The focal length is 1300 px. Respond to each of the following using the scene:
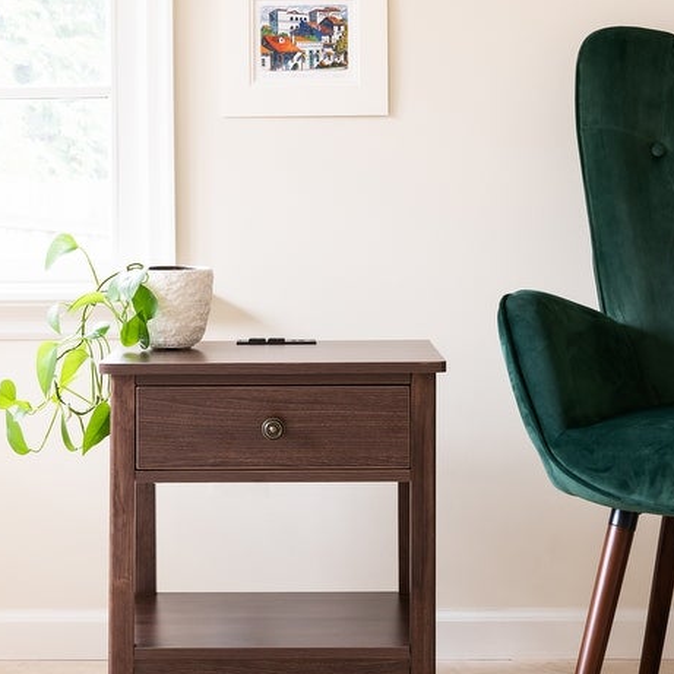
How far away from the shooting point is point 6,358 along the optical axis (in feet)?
7.52

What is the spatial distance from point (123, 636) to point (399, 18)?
3.73 feet

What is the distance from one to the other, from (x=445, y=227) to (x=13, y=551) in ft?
3.13

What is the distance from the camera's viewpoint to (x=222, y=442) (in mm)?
1758

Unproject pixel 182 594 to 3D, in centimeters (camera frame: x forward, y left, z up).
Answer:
(208, 25, -41)

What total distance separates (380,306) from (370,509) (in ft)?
1.18

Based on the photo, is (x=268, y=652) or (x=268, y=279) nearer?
(x=268, y=652)

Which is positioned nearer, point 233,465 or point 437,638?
point 233,465

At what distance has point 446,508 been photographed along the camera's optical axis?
2.28 m

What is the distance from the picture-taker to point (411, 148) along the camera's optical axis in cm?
225

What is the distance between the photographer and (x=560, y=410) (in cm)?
172

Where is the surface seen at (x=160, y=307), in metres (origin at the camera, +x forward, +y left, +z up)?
(1.92, 0.26, 0.04)

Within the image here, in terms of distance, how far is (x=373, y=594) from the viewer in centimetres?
208

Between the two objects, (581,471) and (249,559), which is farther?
(249,559)

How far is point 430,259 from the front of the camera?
2261mm

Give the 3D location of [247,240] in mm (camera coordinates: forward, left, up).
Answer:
(2267, 155, 168)

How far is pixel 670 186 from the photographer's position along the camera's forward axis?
2.08 m

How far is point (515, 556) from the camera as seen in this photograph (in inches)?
90.0

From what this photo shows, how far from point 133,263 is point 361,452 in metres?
0.64

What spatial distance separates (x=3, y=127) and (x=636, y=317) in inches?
46.3

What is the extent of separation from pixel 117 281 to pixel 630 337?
2.59 ft
